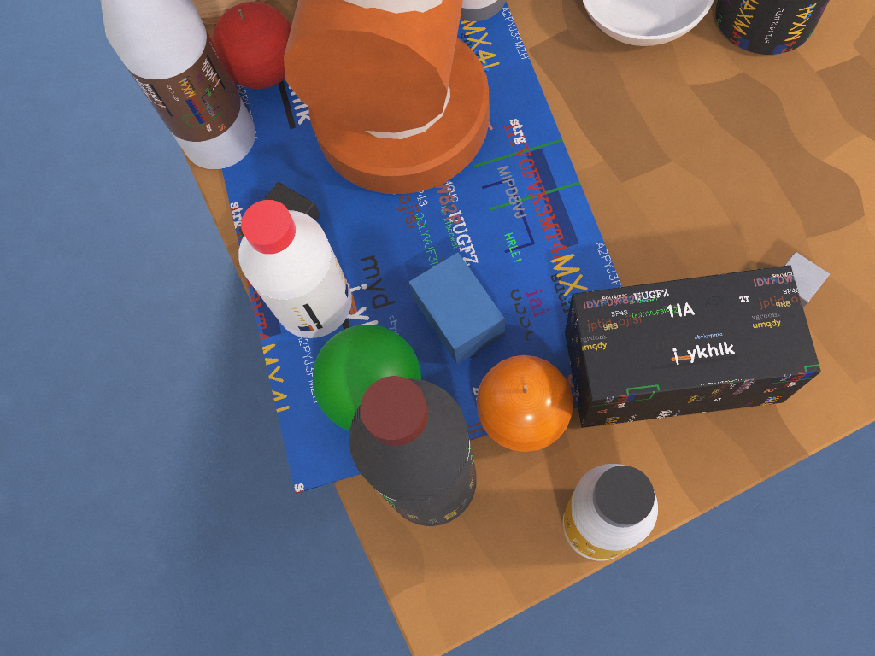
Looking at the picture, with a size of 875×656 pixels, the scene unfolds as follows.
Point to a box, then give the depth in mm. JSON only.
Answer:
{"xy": [689, 346], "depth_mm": 498}

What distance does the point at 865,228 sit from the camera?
597 mm

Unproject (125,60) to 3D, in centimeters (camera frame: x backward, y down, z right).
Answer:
(-53.7, -17.5, -20.4)

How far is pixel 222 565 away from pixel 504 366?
0.858 meters

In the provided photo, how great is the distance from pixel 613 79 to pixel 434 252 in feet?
0.674

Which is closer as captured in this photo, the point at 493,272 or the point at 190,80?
the point at 190,80

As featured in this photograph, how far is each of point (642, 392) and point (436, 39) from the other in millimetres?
247

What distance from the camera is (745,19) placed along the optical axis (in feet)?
2.047

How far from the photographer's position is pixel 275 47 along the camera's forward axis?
2.073 ft

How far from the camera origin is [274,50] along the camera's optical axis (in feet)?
2.074

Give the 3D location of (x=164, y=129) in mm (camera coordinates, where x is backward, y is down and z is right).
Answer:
(-1507, -364, -501)

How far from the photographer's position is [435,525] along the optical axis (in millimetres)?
546

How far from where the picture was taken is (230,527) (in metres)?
1.250

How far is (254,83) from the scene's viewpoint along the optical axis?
64.7 cm

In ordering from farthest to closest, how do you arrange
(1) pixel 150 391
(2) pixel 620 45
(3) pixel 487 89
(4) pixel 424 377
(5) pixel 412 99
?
(1) pixel 150 391
(2) pixel 620 45
(3) pixel 487 89
(4) pixel 424 377
(5) pixel 412 99

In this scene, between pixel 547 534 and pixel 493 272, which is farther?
pixel 493 272

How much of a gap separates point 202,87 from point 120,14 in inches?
3.06

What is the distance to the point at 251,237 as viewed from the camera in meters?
0.487
